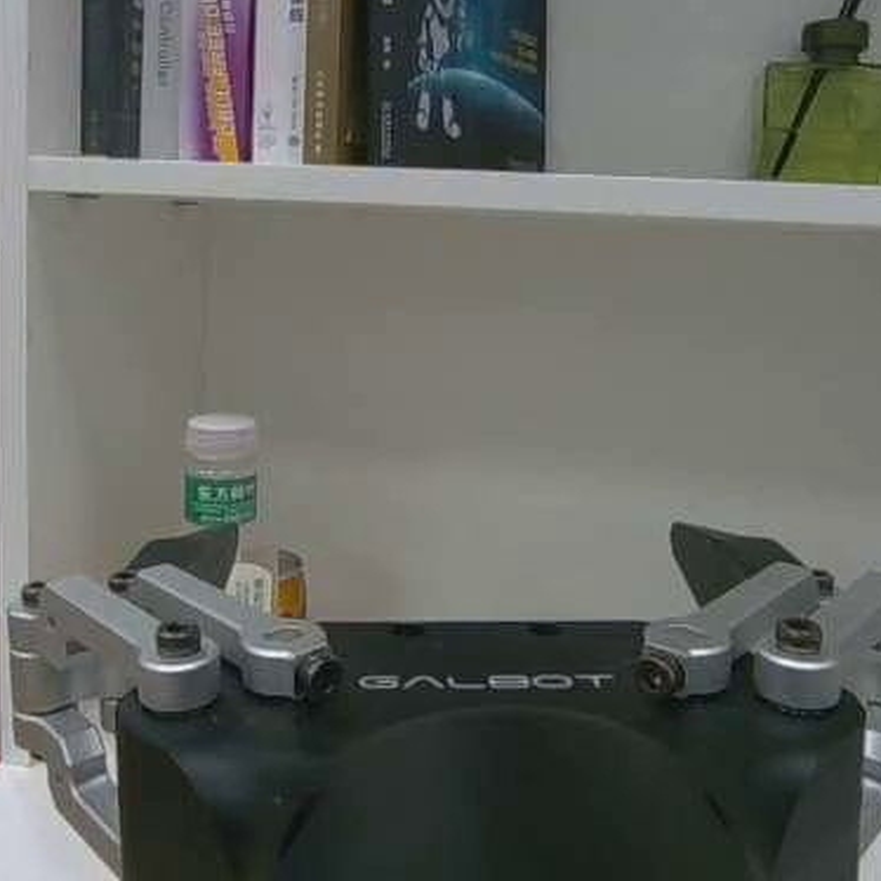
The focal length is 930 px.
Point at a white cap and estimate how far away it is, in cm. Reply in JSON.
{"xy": [213, 434], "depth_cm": 48.6}
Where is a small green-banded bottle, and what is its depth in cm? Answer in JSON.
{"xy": [853, 128], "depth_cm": 59.2}
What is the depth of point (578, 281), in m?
0.672
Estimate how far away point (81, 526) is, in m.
0.562
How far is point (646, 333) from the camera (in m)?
0.666
